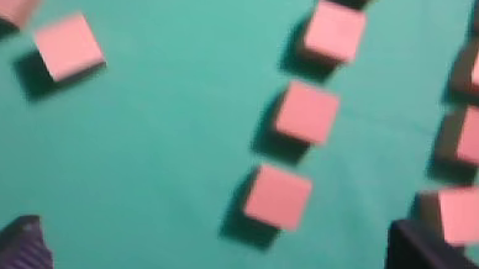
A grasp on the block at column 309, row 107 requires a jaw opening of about 3 cm.
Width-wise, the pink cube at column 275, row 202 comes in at 3 cm.
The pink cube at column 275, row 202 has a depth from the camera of 34 cm.
